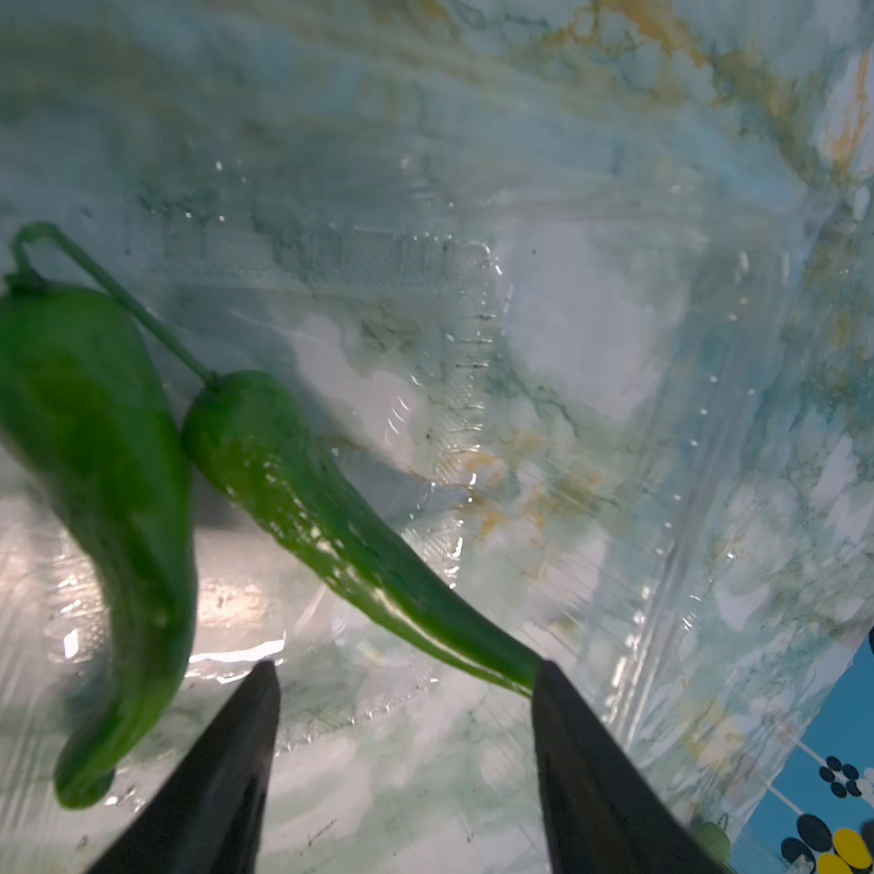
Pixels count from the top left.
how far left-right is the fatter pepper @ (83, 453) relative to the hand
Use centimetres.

4.7 cm to the left

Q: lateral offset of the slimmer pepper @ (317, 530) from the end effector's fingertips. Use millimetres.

15 mm to the left

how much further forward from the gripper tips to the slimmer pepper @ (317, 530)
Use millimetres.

14 mm

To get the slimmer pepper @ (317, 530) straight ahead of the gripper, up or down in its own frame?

up

